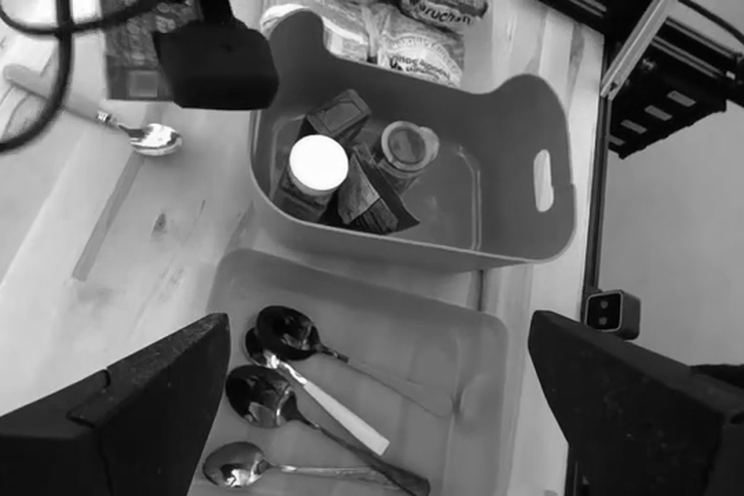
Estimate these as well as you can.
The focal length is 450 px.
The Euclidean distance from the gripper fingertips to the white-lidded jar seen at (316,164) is 9.3 inches.
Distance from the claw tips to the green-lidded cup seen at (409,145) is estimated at 10.8 inches.
